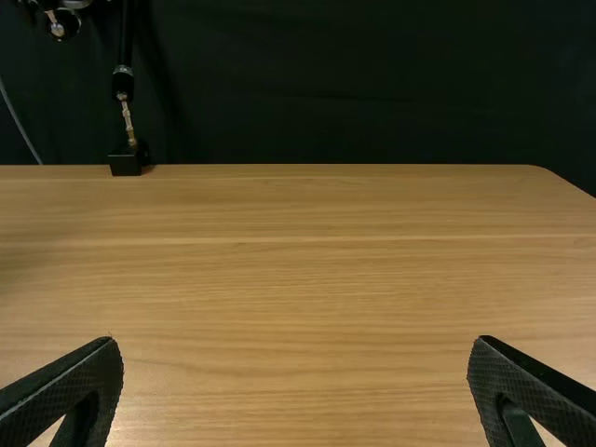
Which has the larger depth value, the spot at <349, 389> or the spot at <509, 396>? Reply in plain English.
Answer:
Between the spot at <349, 389> and the spot at <509, 396>, the more distant from the lens is the spot at <349, 389>.
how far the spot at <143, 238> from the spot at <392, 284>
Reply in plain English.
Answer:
The actual distance between the spot at <143, 238> and the spot at <392, 284> is close to 0.281m.
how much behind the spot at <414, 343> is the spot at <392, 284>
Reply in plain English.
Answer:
Depth-wise, the spot at <392, 284> exceeds the spot at <414, 343> by 0.062m.
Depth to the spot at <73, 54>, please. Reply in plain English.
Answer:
Along the camera's viewing axis, the spot at <73, 54> is 0.600m out.
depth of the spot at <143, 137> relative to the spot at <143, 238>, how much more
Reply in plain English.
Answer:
Subtracting the depth of the spot at <143, 238> from that of the spot at <143, 137> gives 0.281m.
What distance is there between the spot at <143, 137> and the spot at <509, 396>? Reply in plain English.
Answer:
The straight-line distance between the spot at <143, 137> and the spot at <509, 396> is 0.738m.
